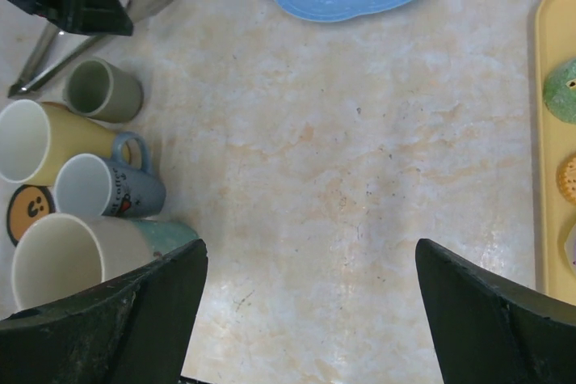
If this image is rotated 90 degrees clockwise, would the green donut end up above or below the gripper? Answer: below
To get the green donut more centred, should the arm rotate the camera a bit right? Answer: yes
